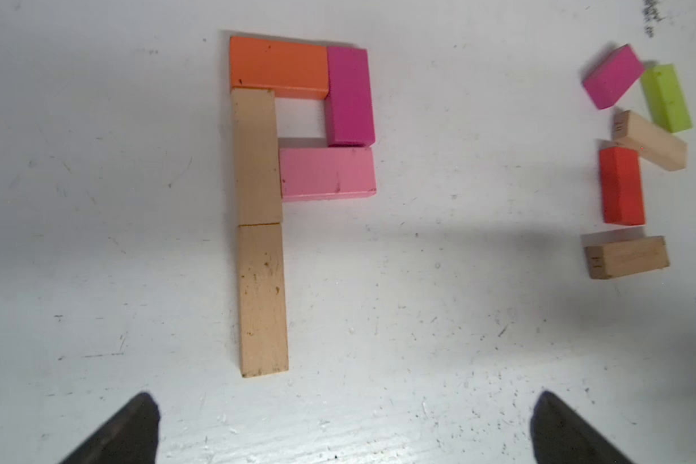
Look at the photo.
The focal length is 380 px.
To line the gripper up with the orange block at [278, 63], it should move 3.8 cm left and 4.9 cm up.
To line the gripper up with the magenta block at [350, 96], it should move 0.6 cm right and 2.9 cm up.
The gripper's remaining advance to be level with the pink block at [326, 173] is 15.0 cm.
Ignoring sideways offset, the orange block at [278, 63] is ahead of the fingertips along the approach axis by 17.8 cm.
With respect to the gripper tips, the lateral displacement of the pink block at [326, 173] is 0.9 cm left.
